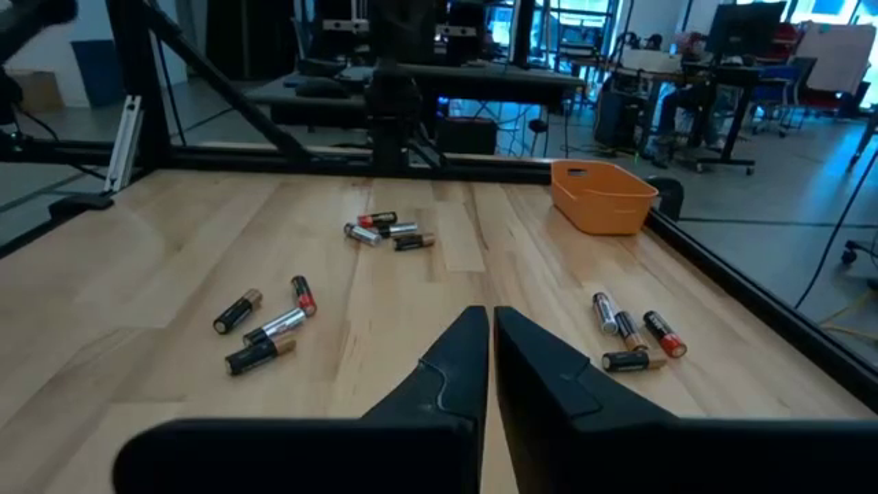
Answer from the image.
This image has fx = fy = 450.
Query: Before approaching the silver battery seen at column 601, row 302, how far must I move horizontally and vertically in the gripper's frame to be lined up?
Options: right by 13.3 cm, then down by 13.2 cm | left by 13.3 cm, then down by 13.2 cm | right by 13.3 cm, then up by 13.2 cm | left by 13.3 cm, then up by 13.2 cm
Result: right by 13.3 cm, then down by 13.2 cm
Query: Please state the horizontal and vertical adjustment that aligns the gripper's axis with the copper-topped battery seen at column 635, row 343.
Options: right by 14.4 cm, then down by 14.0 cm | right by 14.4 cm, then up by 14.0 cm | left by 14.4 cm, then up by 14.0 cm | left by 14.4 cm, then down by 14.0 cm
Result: right by 14.4 cm, then down by 14.0 cm
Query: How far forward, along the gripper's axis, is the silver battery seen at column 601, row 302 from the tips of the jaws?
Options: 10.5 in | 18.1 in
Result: 10.5 in
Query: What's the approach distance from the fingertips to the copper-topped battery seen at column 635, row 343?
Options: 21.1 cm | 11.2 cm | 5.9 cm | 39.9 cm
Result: 21.1 cm
